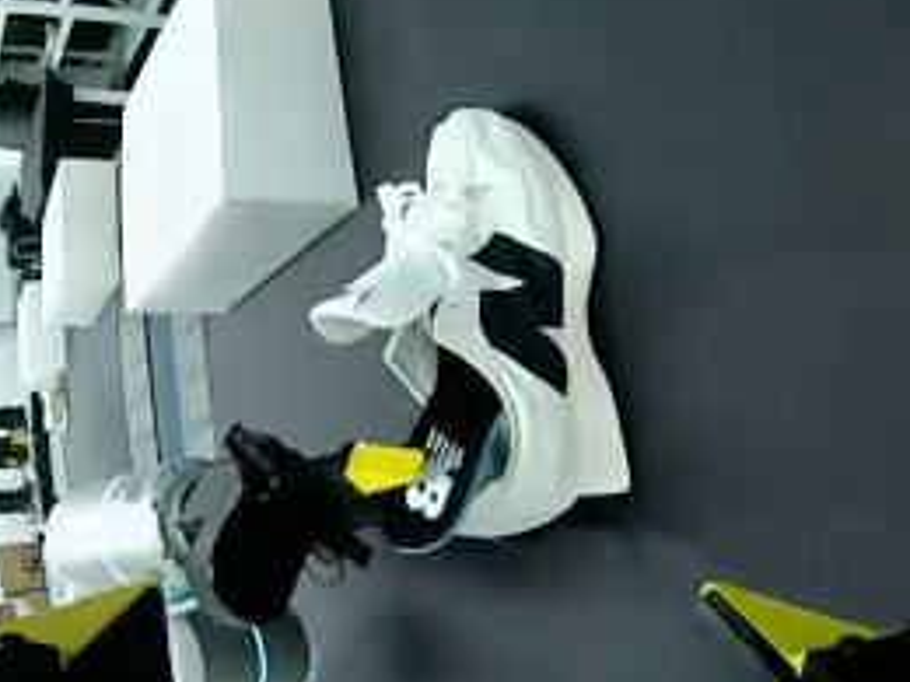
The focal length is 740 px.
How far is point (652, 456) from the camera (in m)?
0.430
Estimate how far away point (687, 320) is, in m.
0.409
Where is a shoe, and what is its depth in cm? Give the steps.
Location: (477, 292)
Opposite edges: (422, 187), (540, 527)
Size in the image = sqrt((540 - 422)**2 + (527 - 187)**2) = 360 px
True size ~ 22.7 cm
Depth = focal length * true size / size in the image = 740 * 22.7 / 360 = 46.7 cm
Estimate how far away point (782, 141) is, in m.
0.355
